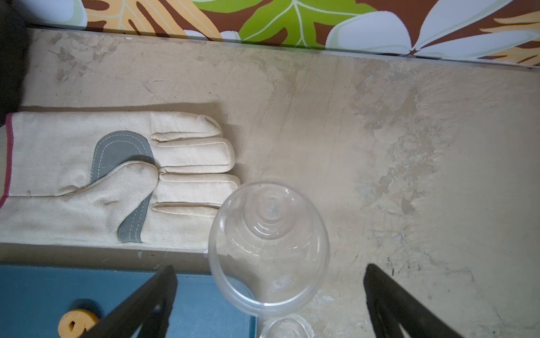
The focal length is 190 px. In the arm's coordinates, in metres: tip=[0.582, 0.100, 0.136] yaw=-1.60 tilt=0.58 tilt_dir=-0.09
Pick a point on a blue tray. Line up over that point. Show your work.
Blue tray: at (59, 289)
Where the gripper would land: (265, 230)
Error right in the picture ~ -0.212 m
Error up in the picture ~ -0.056 m
Picture right, in the arm's axes = (cos(yaw), sin(yaw)) = (cos(-1.60), sin(-1.60)) = (-0.029, -1.000)
Picture up, in the arm's axes = (-sin(yaw), cos(yaw)) = (1.000, -0.029)
Move = error right * picture right + error up * picture up = -0.212 * (-0.029, -1.000) + (-0.056) * (1.000, -0.029) = (-0.050, 0.214) m
New position = tip + move = (0.582, 0.100) + (-0.050, 0.214) = (0.532, 0.314) m
Distance to move = sqrt((-0.050)**2 + 0.214**2) = 0.220 m
Lined up before moving (within 0.02 m)? 0.220 >= 0.02, so no
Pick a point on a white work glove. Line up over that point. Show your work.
White work glove: at (79, 181)
Where the gripper would land: (265, 230)
Error right in the picture ~ -0.197 m
Error up in the picture ~ 0.047 m
Picture right, in the arm's axes = (cos(yaw), sin(yaw)) = (cos(-1.60), sin(-1.60)) = (-0.029, -1.000)
Picture up, in the arm's axes = (-sin(yaw), cos(yaw)) = (1.000, -0.029)
Move = error right * picture right + error up * picture up = -0.197 * (-0.029, -1.000) + 0.047 * (1.000, -0.029) = (0.053, 0.196) m
New position = tip + move = (0.582, 0.100) + (0.053, 0.196) = (0.635, 0.296) m
Distance to move = sqrt(0.053**2 + 0.196**2) = 0.203 m
Lined up before moving (within 0.02 m)? 0.203 >= 0.02, so no
